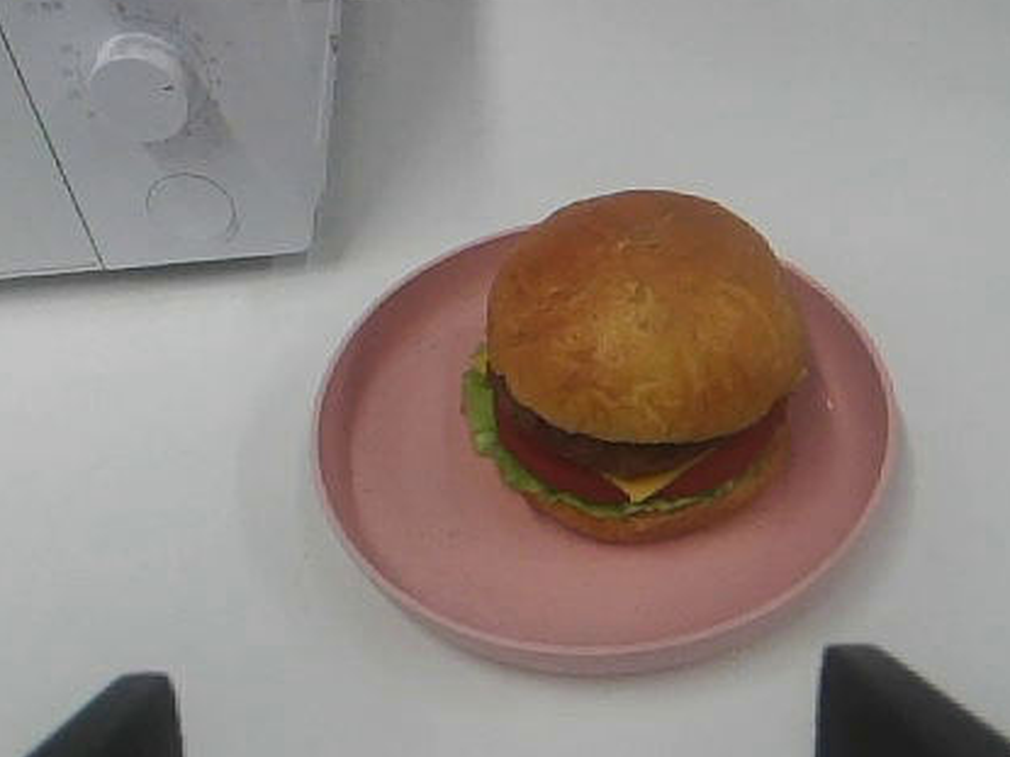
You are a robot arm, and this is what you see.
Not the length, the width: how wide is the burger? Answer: That'd be about 10.0 cm.
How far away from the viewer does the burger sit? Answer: I'd say 36.8 cm.
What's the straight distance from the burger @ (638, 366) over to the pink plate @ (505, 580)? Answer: They're about 9.7 cm apart.
